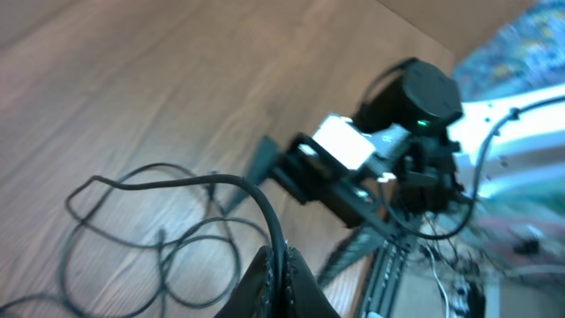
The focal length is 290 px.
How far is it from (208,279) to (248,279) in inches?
16.63

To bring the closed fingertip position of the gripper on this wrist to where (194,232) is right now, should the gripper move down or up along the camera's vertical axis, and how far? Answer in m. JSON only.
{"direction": "down", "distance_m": 0.085}

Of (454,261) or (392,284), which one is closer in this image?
(392,284)

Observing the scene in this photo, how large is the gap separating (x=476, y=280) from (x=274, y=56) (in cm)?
168.8

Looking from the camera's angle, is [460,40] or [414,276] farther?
[414,276]

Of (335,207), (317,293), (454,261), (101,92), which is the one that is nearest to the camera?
(317,293)

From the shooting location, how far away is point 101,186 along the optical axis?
0.45 m

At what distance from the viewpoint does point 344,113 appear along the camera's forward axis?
65.1cm

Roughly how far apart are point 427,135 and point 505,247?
1.79 metres

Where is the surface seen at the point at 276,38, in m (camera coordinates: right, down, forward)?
(-0.016, -0.285, 0.676)

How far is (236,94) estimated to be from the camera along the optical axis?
0.58m

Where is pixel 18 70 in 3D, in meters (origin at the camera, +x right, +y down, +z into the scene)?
(-0.446, -0.150, 0.478)

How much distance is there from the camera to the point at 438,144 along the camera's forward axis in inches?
12.22

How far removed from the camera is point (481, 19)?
2.529 feet

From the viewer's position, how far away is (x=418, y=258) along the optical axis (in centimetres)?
153.9

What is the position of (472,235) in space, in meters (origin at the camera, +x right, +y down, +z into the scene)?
(1.093, 0.439, 1.642)

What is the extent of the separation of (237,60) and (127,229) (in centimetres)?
39.4

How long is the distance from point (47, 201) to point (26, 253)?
72 millimetres

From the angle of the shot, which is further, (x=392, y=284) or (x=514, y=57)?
(x=514, y=57)

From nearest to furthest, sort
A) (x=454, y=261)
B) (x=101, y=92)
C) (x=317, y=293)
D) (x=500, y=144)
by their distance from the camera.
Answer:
(x=317, y=293)
(x=500, y=144)
(x=101, y=92)
(x=454, y=261)

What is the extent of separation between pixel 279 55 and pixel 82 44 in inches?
15.27

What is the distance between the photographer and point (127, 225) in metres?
0.44

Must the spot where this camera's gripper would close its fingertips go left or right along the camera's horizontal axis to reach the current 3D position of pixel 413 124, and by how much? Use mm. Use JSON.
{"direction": "right", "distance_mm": 116}

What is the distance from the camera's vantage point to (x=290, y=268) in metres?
0.08

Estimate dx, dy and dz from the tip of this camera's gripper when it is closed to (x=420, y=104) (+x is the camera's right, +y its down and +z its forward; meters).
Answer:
(0.115, -0.079, 0.142)

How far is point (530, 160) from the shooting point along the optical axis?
342 mm

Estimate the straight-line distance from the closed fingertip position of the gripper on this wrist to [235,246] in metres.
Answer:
0.40
